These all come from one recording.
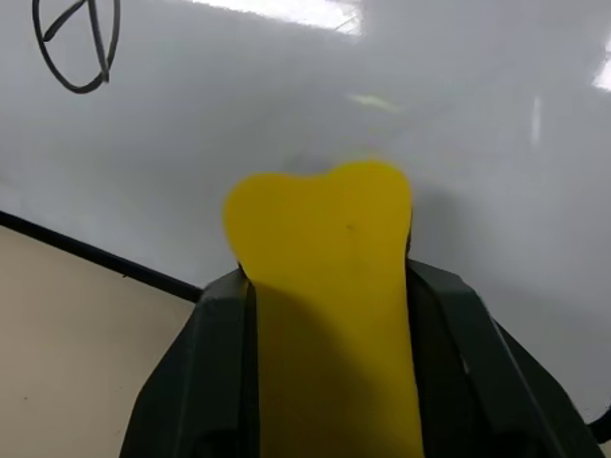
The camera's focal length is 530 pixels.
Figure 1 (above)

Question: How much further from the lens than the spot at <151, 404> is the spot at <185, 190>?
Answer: 7.7 cm

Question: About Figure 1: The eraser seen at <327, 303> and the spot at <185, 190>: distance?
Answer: 6.9 cm

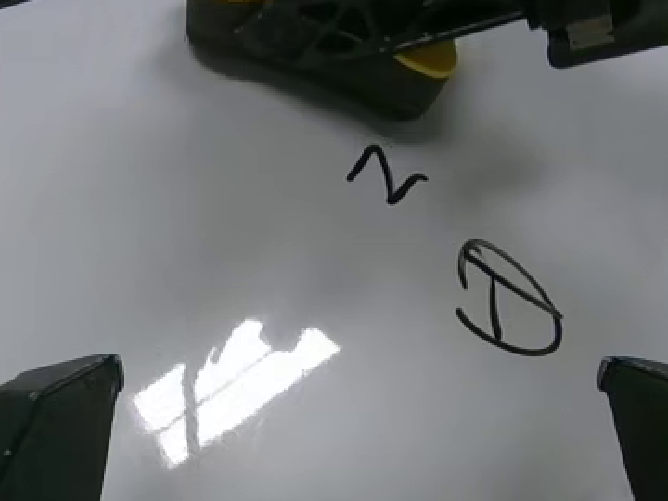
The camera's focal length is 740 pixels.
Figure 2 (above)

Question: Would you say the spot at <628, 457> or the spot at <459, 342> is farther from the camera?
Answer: The spot at <459, 342>

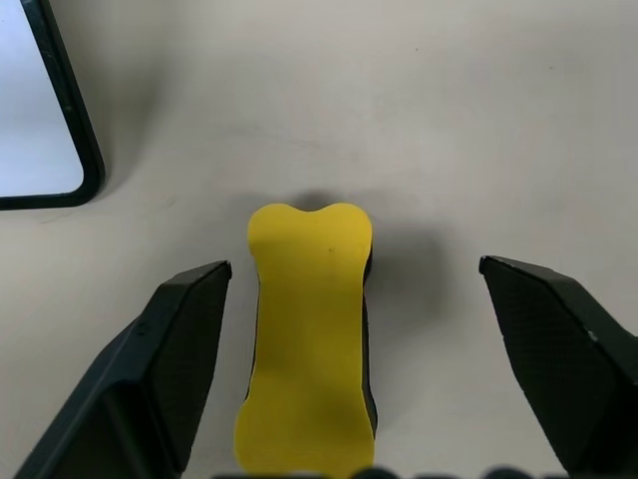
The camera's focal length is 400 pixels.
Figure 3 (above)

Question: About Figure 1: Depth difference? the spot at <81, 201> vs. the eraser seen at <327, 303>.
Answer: 6.3 cm

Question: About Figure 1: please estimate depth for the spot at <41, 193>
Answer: 15.3 cm

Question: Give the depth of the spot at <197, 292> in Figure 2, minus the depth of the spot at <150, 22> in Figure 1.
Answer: 3.1 cm

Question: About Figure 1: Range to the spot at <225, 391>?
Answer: 6.3 cm

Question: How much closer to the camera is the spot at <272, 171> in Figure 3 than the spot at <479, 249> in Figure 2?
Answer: 6.6 cm

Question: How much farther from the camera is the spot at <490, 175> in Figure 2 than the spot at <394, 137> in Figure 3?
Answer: 8.0 cm

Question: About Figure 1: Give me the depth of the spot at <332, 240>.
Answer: 9.1 cm

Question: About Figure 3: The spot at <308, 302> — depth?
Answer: 10.3 cm

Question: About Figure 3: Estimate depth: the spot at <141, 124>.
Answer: 13.4 cm

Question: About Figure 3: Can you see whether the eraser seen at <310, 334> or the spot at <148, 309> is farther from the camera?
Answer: The eraser seen at <310, 334>

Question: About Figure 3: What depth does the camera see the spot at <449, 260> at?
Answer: 12.7 cm

